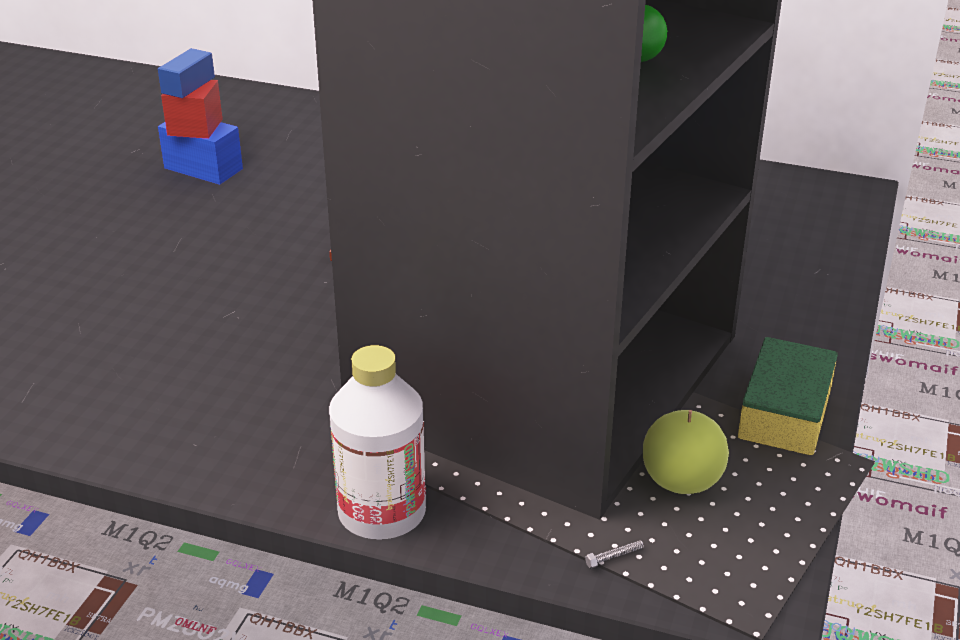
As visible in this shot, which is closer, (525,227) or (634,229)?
(525,227)

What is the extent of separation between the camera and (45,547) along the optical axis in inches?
78.60

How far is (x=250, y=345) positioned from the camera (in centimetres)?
115.5

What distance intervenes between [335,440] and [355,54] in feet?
0.881

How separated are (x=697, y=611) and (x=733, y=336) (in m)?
0.327

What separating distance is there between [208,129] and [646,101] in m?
0.633

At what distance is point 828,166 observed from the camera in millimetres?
1419

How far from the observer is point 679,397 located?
42.33 inches

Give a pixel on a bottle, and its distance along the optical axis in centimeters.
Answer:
(378, 448), 90.8 centimeters

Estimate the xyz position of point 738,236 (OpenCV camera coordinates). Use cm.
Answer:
(21.7, -7.0, 109.6)

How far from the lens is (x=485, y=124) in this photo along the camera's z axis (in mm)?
841

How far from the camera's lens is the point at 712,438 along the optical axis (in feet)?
3.167

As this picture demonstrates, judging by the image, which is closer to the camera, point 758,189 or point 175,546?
point 758,189

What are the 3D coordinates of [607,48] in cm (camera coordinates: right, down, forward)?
(7.5, -15.9, 76.6)

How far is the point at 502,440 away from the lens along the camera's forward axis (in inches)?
38.69

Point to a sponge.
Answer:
(787, 395)

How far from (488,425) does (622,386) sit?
155 mm

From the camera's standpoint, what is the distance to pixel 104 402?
3.573 feet
